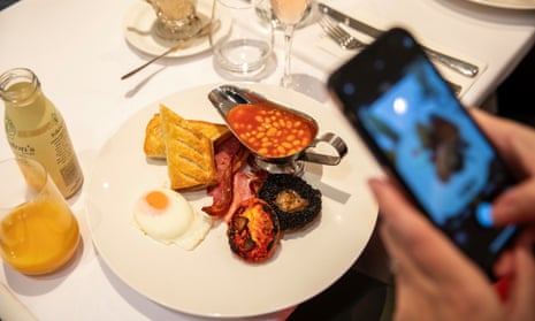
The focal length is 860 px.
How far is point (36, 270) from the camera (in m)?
0.90
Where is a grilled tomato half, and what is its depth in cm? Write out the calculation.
Position in the image: (253, 230)
Endpoints: (253, 261), (254, 198)
Apparent size = sqrt((254 - 253)^2 + (261 - 198)^2) = 63 px
Physical size: about 6.6 cm
Distance = focal length * physical size / apparent size = 860 * 6.6 / 63 = 90.1 cm
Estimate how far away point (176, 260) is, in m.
0.90
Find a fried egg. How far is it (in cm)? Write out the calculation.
Position in the image: (170, 219)
Endpoints: (136, 203), (205, 235)
Apparent size = sqrt((205 - 136)^2 + (235 - 203)^2) = 76 px
Physical size: about 8.2 cm
Distance = focal length * physical size / apparent size = 860 * 8.2 / 76 = 92.8 cm
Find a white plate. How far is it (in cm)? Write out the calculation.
Position in the image: (213, 257)
Endpoints: (89, 220), (374, 224)
Apparent size = sqrt((374 - 89)^2 + (224 - 220)^2) = 285 px
Physical size: about 30.1 cm
Distance = focal length * physical size / apparent size = 860 * 30.1 / 285 = 90.8 cm
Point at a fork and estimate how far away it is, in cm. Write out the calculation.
Position in the image: (339, 35)
Endpoints: (320, 20), (361, 47)
Apparent size = sqrt((361 - 320)^2 + (47 - 20)^2) = 49 px
Physical size: about 6.7 cm
Distance = focal length * physical size / apparent size = 860 * 6.7 / 49 = 117.6 cm
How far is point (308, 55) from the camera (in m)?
1.14
